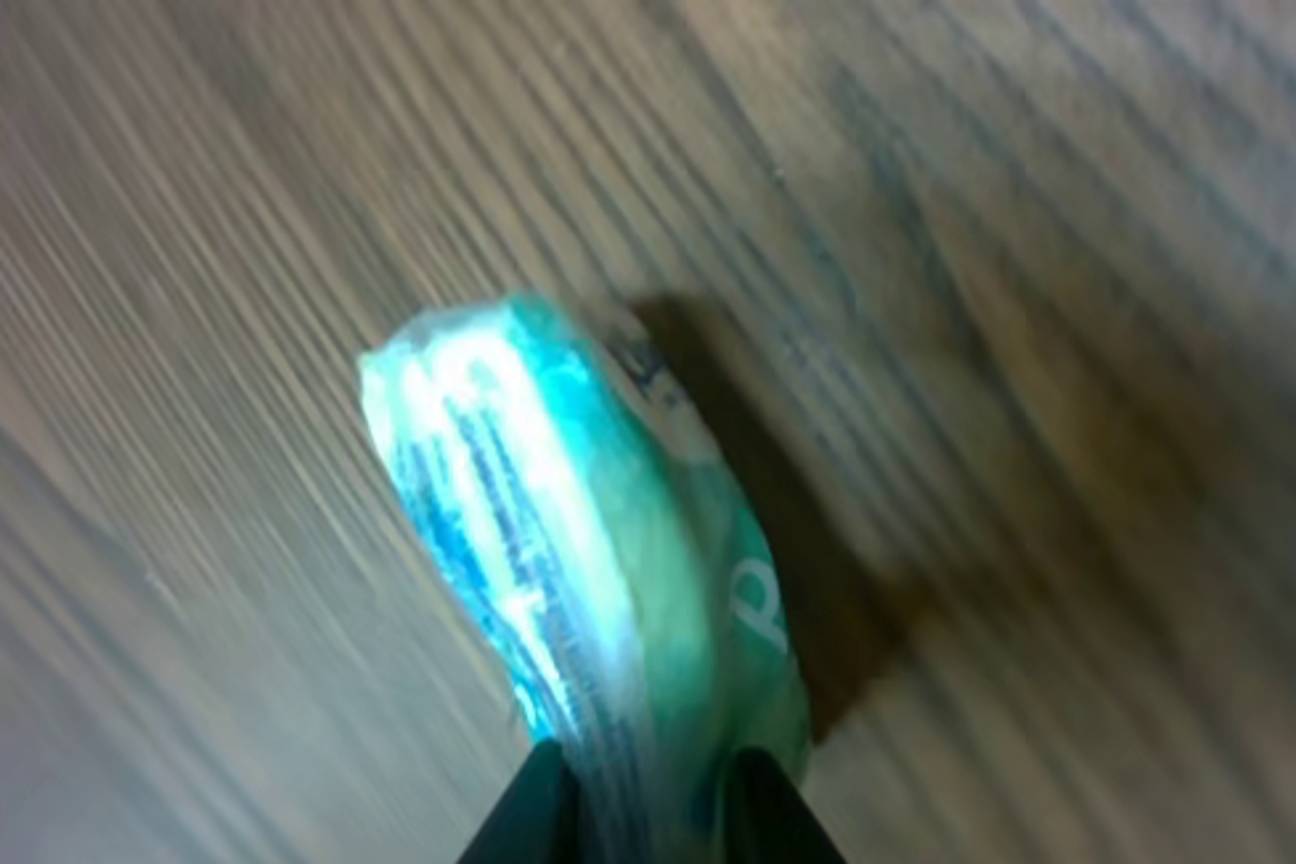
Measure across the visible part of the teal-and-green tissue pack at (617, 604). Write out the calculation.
Actual size: about 6.2 cm
Opposite edges: (489, 305), (720, 843)
Apparent size = sqrt((720 - 489)^2 + (843 - 305)^2) = 585 px
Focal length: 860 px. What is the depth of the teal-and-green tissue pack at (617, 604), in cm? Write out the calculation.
Distance = focal length * actual size / apparent size = 860 * 6.2 / 585 = 9.1 cm
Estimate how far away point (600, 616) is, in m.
0.088
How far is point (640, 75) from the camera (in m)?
0.126
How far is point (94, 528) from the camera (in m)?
0.181
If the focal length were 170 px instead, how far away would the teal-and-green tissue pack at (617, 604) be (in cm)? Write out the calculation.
Distance = focal length * actual size / apparent size = 170 * 6.2 / 585 = 1.8 cm
